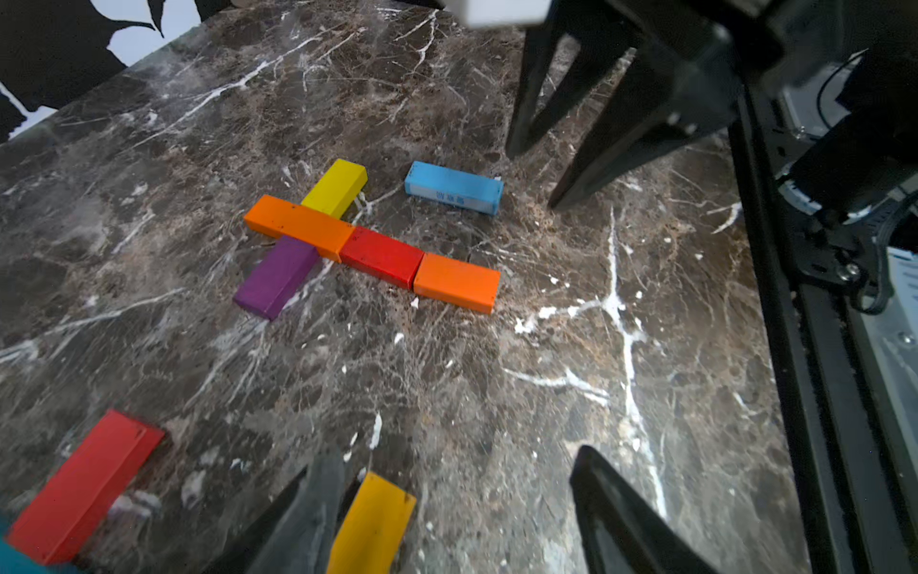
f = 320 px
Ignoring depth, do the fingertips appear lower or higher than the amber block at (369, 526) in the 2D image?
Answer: Higher.
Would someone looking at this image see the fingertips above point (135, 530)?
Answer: Yes.
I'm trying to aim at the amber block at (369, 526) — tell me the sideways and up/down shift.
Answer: Left 41 millimeters and down 90 millimeters.
